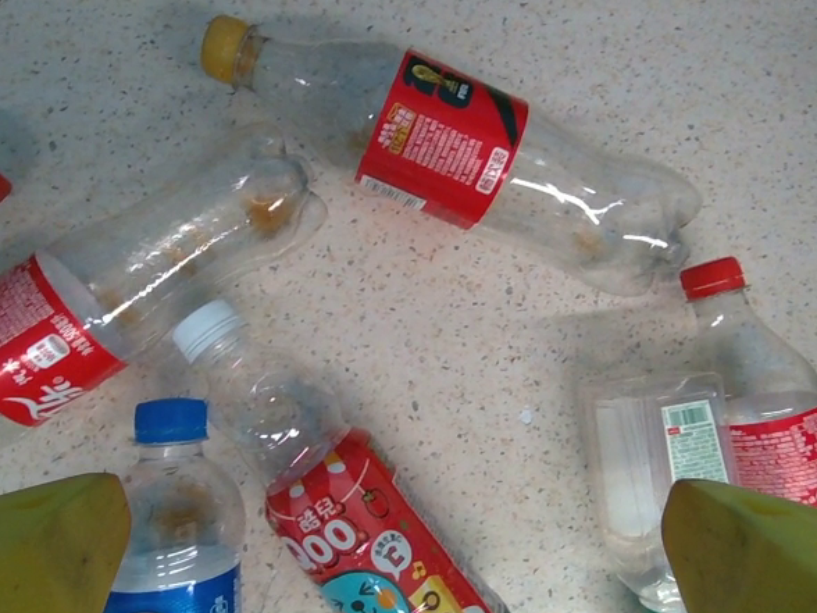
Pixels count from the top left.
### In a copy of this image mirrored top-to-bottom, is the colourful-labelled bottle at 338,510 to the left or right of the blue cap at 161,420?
right

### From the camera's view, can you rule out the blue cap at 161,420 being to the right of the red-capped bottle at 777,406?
yes

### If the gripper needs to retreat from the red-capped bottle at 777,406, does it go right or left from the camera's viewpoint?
left

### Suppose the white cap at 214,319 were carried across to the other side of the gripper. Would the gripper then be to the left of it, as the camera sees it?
yes

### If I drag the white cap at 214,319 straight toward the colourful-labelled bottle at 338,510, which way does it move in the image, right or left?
right

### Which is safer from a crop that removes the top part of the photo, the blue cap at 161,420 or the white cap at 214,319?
the blue cap

